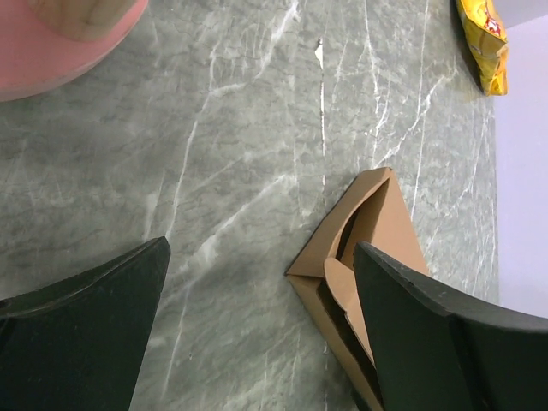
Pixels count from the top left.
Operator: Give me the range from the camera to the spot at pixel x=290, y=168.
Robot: 0.248 metres
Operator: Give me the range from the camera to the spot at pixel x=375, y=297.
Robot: 0.118 metres
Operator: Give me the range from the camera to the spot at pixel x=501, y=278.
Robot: 0.709 metres
